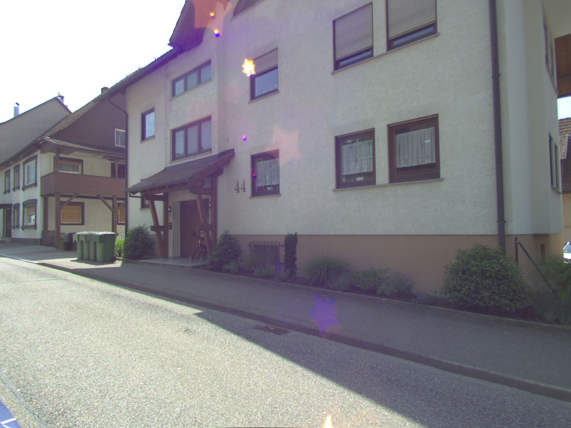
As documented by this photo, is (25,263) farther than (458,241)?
Yes

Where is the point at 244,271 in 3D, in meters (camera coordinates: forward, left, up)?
(10.05, 1.18, -1.59)

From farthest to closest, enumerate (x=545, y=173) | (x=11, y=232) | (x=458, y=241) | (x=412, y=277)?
(x=11, y=232), (x=545, y=173), (x=412, y=277), (x=458, y=241)

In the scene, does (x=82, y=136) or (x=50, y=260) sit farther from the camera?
(x=82, y=136)

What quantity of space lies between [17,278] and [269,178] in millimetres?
7850

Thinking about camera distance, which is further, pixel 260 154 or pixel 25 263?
pixel 25 263

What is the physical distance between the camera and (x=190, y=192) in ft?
34.0

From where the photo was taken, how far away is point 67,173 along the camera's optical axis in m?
21.7

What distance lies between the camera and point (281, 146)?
9.80 metres

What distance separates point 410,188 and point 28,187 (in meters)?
24.4

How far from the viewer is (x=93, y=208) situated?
22.5 metres

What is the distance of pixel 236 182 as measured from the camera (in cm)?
1090

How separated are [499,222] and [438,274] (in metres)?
1.40

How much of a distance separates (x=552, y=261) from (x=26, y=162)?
27.1 meters

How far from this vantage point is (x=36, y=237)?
2051 cm

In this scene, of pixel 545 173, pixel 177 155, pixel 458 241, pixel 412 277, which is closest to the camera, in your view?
pixel 458 241

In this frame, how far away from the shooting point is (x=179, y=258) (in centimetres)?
1282

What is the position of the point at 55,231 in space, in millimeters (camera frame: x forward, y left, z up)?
(20780, 13978, -1025)

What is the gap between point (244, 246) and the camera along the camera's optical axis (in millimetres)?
10635

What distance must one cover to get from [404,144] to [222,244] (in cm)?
525

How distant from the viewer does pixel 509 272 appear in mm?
5572

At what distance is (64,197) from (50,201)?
742 millimetres

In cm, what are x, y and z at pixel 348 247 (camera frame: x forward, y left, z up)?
(843, -145, -76)
